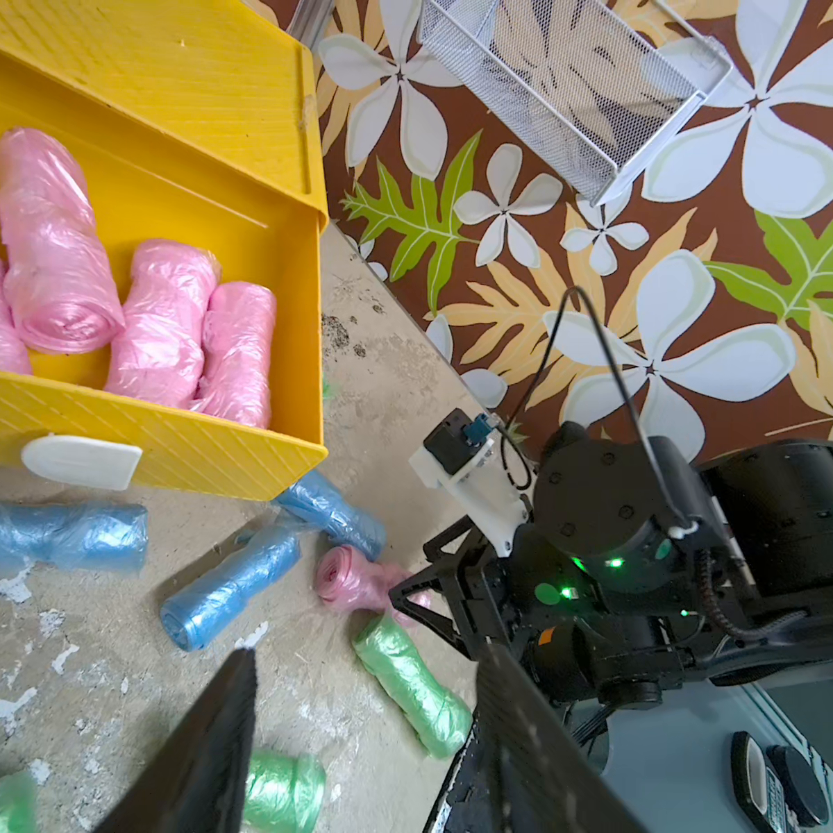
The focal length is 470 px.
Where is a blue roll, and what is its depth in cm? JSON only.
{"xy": [1, 536], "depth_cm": 26.6}
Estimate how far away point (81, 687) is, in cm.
28.1
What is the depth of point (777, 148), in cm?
46.7
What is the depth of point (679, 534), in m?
0.205
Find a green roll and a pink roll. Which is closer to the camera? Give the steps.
Green roll: pixel (436, 709), depth ≈ 37.5 cm
Pink roll: pixel (61, 293), depth ≈ 19.0 cm
Comparison: 19.0 < 37.5
Closer to the camera: pink roll
